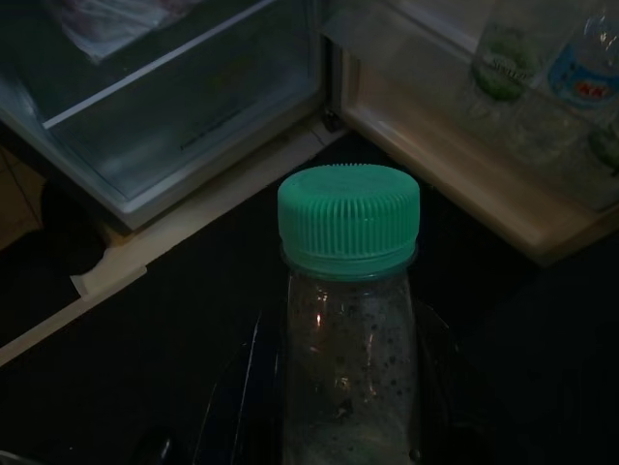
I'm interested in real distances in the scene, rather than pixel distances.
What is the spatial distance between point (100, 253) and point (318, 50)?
1.849ft

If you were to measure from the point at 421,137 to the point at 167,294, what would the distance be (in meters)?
0.54

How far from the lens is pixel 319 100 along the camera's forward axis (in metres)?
0.83

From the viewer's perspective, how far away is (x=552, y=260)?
0.64 metres

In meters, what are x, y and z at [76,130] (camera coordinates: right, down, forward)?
(-0.319, -0.133, 0.539)

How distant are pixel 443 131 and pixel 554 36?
0.28 metres

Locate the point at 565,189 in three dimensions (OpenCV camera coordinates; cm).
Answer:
(28.4, -4.2, 43.4)

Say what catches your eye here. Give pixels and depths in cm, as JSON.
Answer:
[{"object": "green-capped bottle", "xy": [348, 319], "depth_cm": 7.5}]

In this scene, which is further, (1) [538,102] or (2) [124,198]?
(2) [124,198]

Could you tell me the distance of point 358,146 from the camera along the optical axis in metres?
0.82

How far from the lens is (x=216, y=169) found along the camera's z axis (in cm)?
78.0

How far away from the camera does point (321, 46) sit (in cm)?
71.4

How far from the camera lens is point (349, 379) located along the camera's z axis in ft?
0.26

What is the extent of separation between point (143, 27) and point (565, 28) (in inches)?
19.57

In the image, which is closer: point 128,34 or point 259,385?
point 259,385

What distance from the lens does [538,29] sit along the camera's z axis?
0.35 meters

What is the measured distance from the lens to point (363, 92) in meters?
0.73

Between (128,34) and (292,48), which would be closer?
(128,34)
